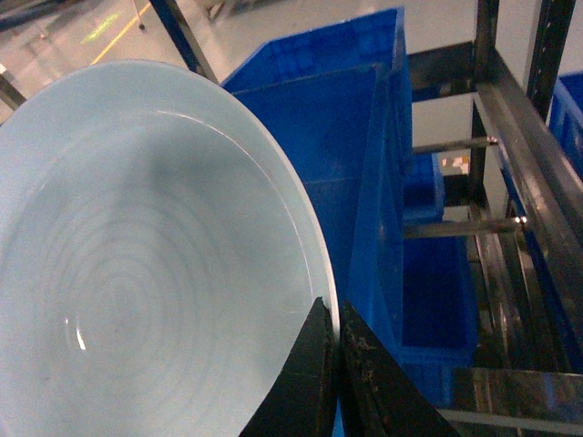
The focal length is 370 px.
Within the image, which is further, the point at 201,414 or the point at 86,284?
the point at 86,284

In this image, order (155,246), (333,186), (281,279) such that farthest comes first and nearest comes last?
(333,186) > (155,246) > (281,279)

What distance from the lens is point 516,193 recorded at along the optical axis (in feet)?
1.715

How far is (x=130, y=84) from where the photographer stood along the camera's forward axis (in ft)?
0.402

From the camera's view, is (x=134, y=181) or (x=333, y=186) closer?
(x=134, y=181)

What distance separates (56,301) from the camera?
14.6cm

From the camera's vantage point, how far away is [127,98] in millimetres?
128

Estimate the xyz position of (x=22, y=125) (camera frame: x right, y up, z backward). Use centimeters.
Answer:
(-10.1, 3.7, -13.3)

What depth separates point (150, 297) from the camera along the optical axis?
0.438ft

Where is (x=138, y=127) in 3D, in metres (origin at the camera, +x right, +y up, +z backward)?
(-0.059, 0.037, -0.134)

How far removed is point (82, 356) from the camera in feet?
0.463

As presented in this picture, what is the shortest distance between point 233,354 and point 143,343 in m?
0.038

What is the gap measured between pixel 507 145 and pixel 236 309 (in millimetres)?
626

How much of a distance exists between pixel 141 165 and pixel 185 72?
46 millimetres

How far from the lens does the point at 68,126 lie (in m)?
0.138

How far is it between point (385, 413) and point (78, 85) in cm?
13.7

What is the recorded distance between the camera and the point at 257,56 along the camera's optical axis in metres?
0.832
